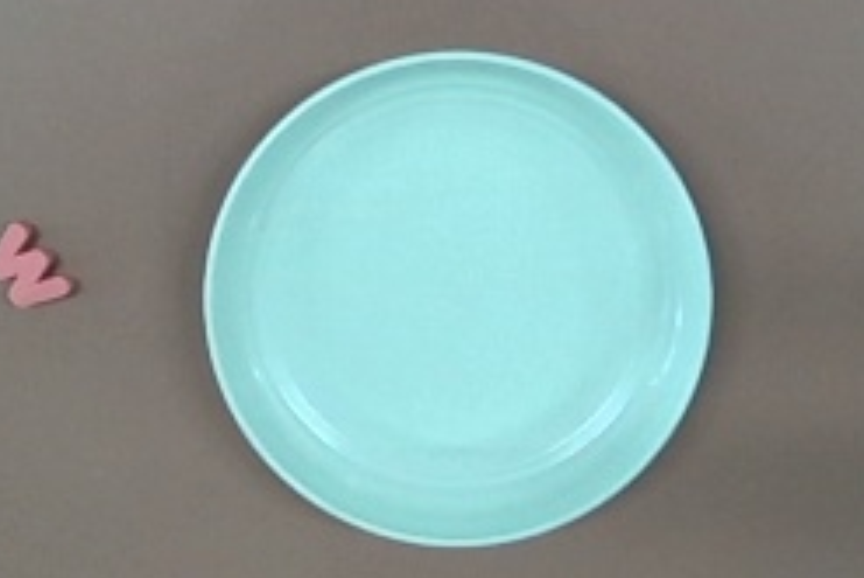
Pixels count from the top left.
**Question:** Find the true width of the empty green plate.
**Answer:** 19.8 centimetres.

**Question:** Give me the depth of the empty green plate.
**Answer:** 54.9 centimetres.

